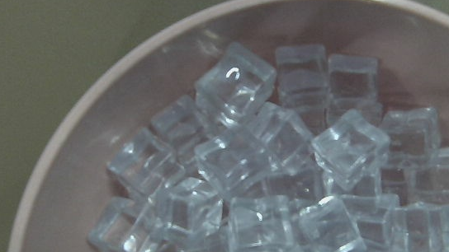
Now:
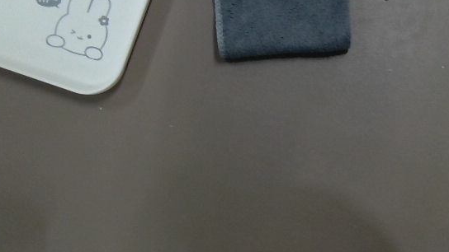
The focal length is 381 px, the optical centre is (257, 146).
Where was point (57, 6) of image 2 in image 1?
out of view
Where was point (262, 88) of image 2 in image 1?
out of view
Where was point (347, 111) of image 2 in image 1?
out of view
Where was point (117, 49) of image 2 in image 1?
out of view
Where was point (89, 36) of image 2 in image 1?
out of view
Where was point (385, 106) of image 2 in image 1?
out of view
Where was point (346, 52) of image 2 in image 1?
out of view
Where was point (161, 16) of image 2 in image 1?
out of view
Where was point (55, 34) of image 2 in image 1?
out of view
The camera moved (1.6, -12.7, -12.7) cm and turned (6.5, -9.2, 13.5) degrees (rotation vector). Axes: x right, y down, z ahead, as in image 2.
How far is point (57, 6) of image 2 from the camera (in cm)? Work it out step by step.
Same point in image 1: out of view, so can't triangulate
Estimated depth ~ 37.6 cm
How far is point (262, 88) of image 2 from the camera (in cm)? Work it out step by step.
Same point in image 1: out of view, so can't triangulate
Estimated depth ~ 35.7 cm
